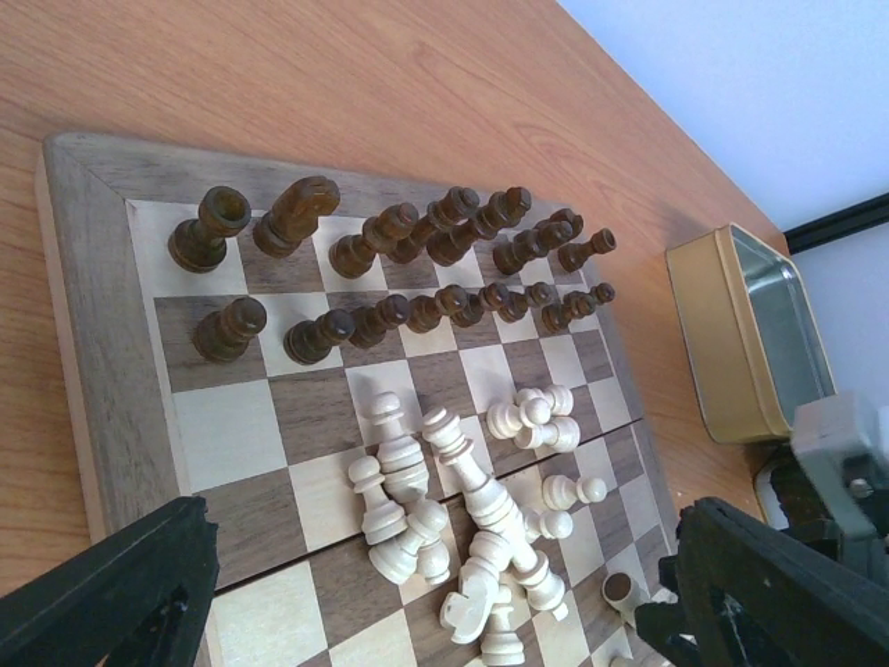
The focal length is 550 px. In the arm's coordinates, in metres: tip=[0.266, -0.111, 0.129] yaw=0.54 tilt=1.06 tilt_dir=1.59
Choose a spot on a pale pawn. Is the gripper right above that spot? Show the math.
Pale pawn: at (384, 521)
Going straight down, the gripper lands at: (237, 551)
Error right in the picture ≈ 0.042 m
Error up in the picture ≈ 0.011 m
Picture right, in the arm's axes = (cos(yaw), sin(yaw)) = (cos(0.54), sin(0.54)) = (0.858, 0.514)
Picture up, in the arm's axes = (-sin(yaw), cos(yaw)) = (-0.514, 0.858)
Move = error right * picture right + error up * picture up = 0.042 * (0.858, 0.514) + 0.011 * (-0.514, 0.858) = (0.030, 0.031) m
Goal = tip + move = (0.266, -0.111) + (0.030, 0.031) = (0.296, -0.080) m
Length of the move = sqrt(0.030^2 + 0.031^2) = 0.043 m
Lined up (within 0.02 m)? 0.043 >= 0.02, so no
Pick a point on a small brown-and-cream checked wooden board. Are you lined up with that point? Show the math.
Small brown-and-cream checked wooden board: at (260, 434)
Going straight down, the gripper lands at: (237, 551)
Error right in the picture ≈ 0.001 m
Error up in the picture ≈ 0.035 m
Picture right, in the arm's axes = (cos(yaw), sin(yaw)) = (cos(0.54), sin(0.54)) = (0.858, 0.514)
Picture up, in the arm's axes = (-sin(yaw), cos(yaw)) = (-0.514, 0.858)
Move = error right * picture right + error up * picture up = 0.001 * (0.858, 0.514) + 0.035 * (-0.514, 0.858) = (-0.017, 0.031) m
Goal = tip + move = (0.266, -0.111) + (-0.017, 0.031) = (0.249, -0.080) m
Length of the move = sqrt((-0.017)^2 + 0.031^2) = 0.035 m
Lined up (within 0.02 m)? 0.035 >= 0.02, so no
